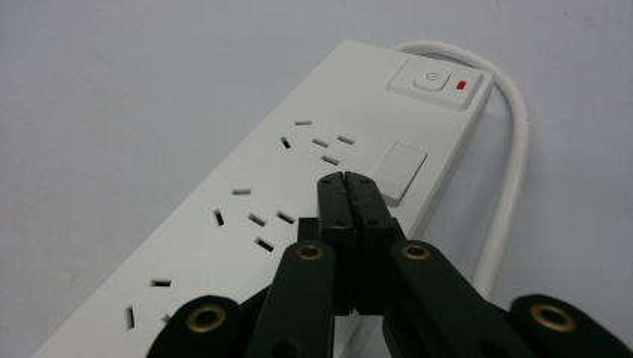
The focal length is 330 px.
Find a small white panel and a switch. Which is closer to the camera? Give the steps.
Small white panel: at (399, 172), depth: about 12.5 cm
Switch: at (436, 81), depth: about 15.2 cm
Depths: 12.5 < 15.2
Closer: small white panel
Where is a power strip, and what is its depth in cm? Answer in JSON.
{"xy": [247, 172], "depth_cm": 13.7}
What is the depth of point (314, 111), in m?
0.154
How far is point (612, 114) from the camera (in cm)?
16.0
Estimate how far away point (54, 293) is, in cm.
14.3
